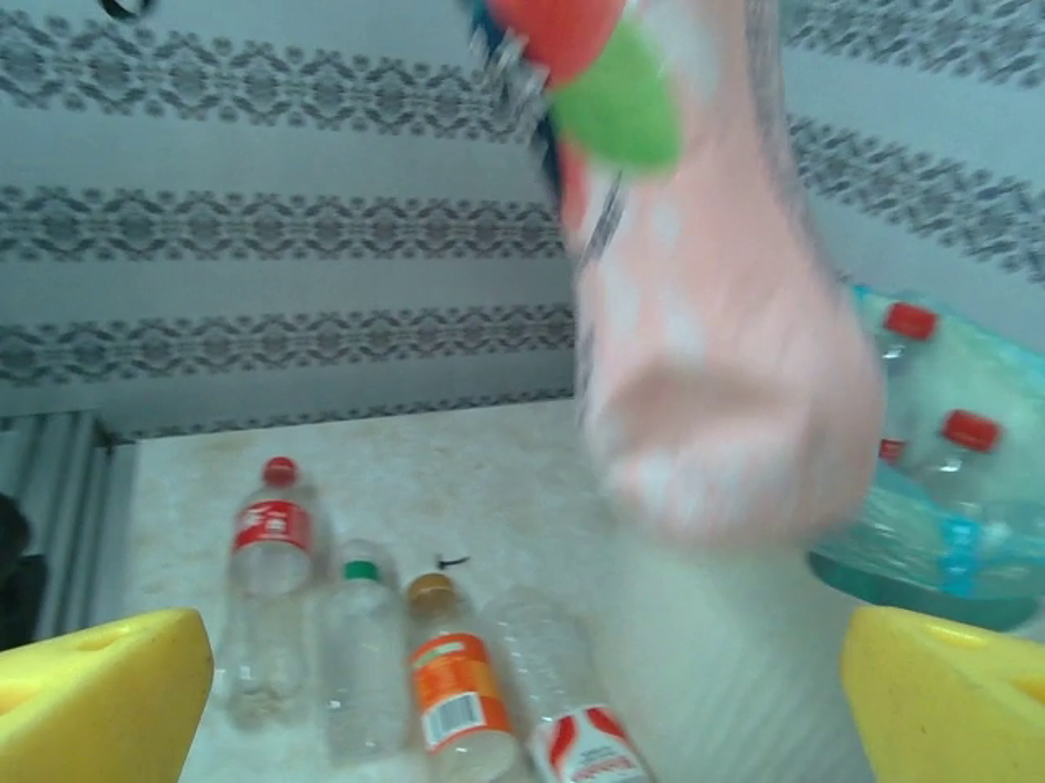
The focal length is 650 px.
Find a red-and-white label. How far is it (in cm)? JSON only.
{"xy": [585, 746], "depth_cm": 38.3}
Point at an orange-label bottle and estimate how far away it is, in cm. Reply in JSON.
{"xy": [454, 684], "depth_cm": 40.8}
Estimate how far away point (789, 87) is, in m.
0.732
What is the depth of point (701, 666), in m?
0.337
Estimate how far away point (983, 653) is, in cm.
7.5
